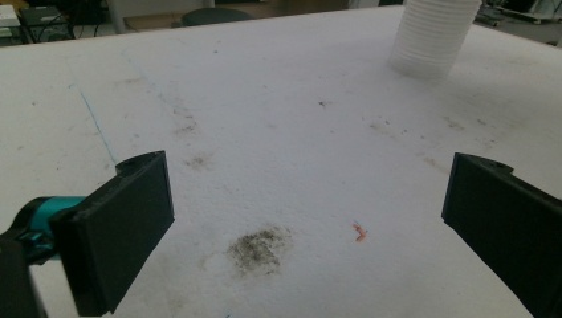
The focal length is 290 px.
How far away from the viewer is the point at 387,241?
0.495 ft

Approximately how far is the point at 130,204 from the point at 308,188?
0.382ft

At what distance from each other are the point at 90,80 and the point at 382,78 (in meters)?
0.290

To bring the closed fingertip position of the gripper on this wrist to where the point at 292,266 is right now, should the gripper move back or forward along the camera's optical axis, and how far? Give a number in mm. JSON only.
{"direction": "forward", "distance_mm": 21}

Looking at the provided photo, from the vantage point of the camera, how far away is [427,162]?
0.207 m

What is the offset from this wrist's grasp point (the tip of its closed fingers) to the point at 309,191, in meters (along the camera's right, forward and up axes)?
(0.008, 0.061, -0.012)

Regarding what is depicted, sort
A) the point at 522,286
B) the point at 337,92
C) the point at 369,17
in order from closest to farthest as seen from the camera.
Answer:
the point at 522,286 < the point at 337,92 < the point at 369,17

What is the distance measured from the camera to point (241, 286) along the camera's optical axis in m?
0.125

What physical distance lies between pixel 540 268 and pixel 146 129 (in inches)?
8.55

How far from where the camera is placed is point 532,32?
2.800 meters

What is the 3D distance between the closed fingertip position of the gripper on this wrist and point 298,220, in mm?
51

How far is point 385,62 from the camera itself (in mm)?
355

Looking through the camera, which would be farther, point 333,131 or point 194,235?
point 333,131

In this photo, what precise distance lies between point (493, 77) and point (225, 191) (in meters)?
0.367

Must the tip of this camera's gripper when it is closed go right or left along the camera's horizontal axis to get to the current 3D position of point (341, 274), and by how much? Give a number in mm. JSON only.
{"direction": "right", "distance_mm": 19}

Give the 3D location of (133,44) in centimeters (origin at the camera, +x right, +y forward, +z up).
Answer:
(-17.2, 33.3, 13.4)

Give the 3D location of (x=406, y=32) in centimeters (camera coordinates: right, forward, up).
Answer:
(13.7, 31.4, 13.9)

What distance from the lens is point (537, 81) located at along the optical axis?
0.355 m

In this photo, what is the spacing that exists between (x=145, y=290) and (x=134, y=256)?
0.058 metres

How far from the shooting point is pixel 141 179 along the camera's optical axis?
0.261 ft

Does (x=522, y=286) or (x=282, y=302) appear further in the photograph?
(x=282, y=302)

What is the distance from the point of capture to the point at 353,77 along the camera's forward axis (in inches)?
12.36

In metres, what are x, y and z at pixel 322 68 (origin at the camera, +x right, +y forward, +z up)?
(0.047, 0.326, 0.103)

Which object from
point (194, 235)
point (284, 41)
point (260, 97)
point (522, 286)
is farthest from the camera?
point (284, 41)

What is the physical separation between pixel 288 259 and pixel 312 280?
1.5 cm

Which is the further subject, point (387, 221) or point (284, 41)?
point (284, 41)

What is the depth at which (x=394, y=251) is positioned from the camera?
14.7cm
